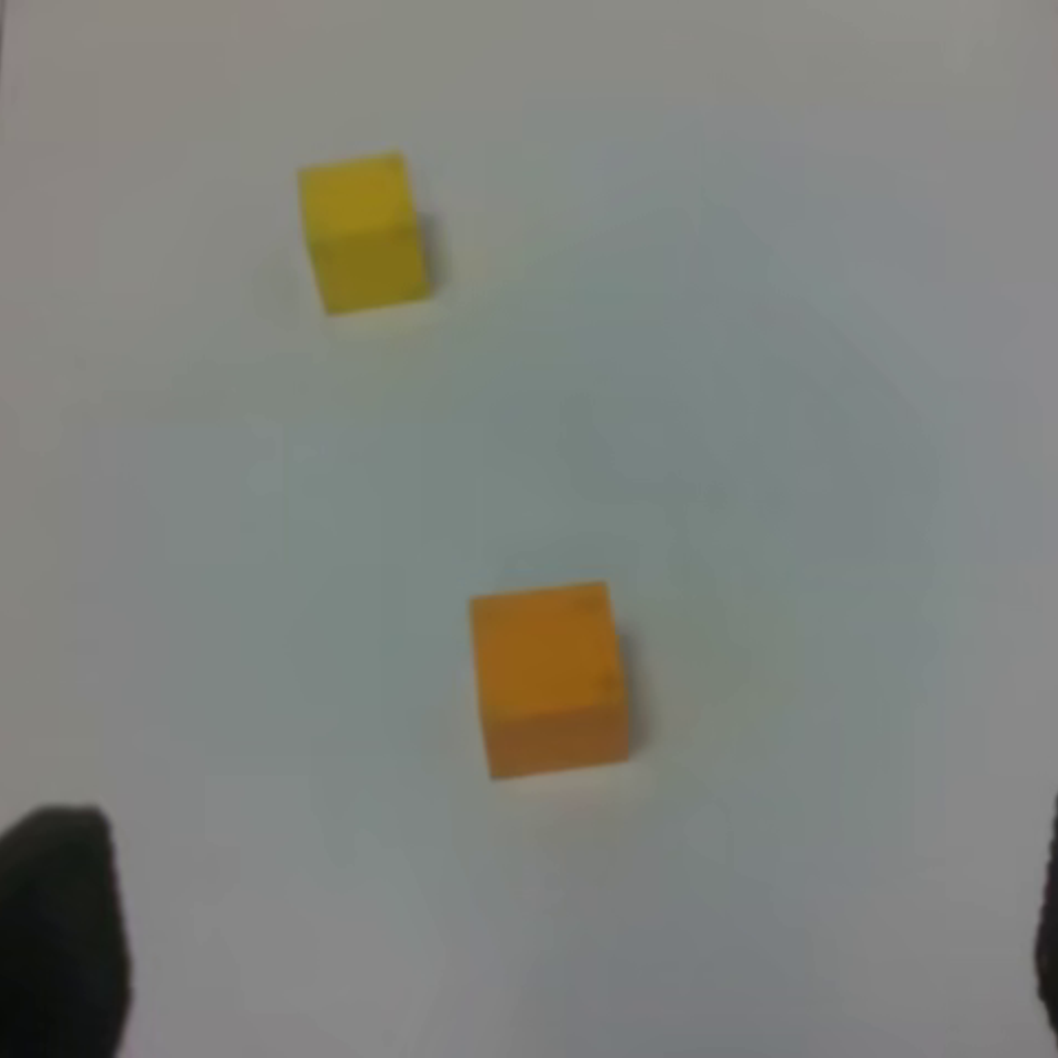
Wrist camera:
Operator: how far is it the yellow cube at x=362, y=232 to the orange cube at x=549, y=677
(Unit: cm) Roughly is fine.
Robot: That's roughly 17cm.
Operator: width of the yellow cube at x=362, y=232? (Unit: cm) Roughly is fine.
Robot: Close to 3cm.
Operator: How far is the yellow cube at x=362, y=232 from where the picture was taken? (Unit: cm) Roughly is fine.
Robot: I'd say 42cm.
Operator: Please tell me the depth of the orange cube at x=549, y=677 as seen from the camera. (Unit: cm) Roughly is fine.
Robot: 32cm, roughly.
